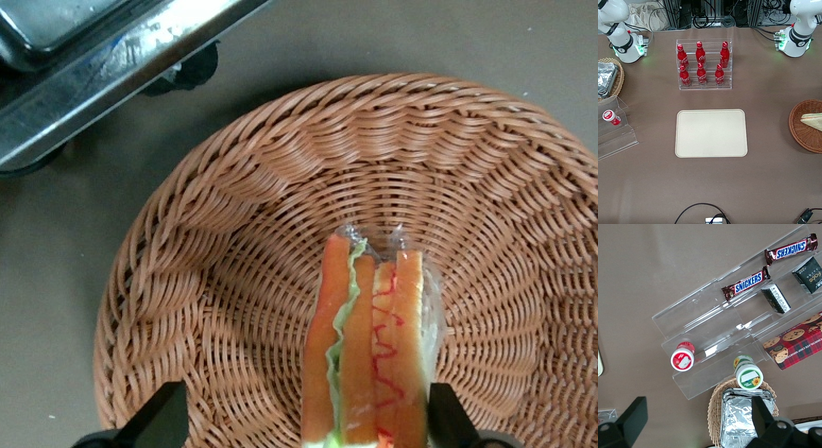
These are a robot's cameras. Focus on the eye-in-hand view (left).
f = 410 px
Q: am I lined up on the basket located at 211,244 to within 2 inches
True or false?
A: False
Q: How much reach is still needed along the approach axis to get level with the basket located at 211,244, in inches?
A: Roughly 2.5 inches
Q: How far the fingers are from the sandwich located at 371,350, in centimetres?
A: Roughly 3.0 centimetres
